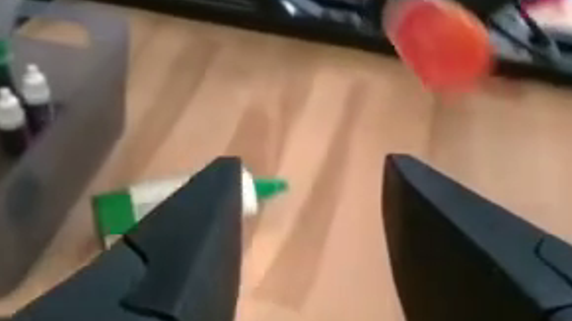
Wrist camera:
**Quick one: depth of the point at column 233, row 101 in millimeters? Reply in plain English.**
The point at column 233, row 101 sits 506 millimetres from the camera.

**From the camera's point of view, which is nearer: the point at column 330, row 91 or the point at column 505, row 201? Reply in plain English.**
The point at column 330, row 91 and the point at column 505, row 201 differ in depth, and the closer of them is the point at column 505, row 201.

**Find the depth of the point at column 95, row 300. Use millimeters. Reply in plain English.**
The point at column 95, row 300 sits 62 millimetres from the camera.

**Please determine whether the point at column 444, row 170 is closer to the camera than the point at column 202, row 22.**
yes

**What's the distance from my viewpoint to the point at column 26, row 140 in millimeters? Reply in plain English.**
The camera depth at the point at column 26, row 140 is 435 millimetres.

